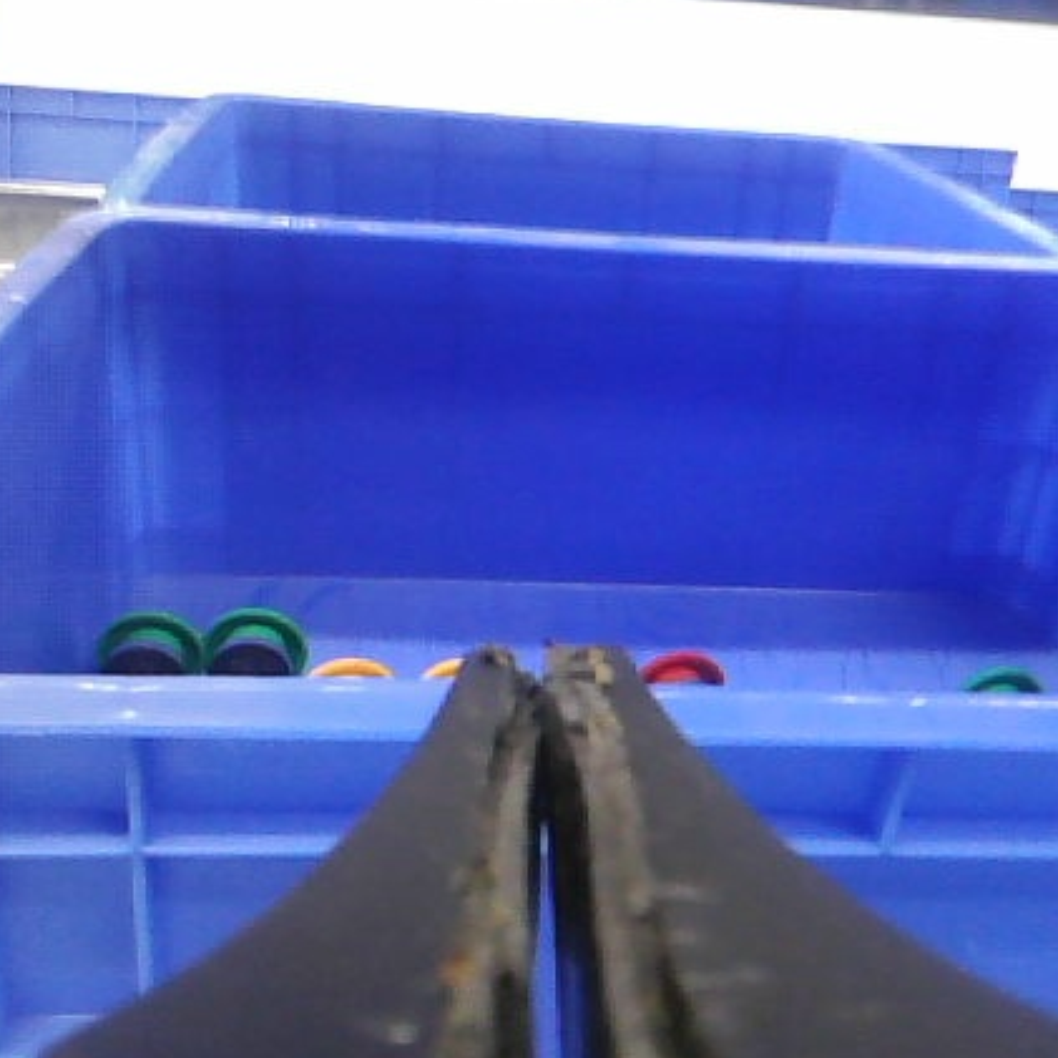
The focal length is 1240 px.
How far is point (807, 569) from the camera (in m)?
0.567
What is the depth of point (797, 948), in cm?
6.5
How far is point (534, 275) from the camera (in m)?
0.495
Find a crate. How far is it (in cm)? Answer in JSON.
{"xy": [252, 154], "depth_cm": 75.9}
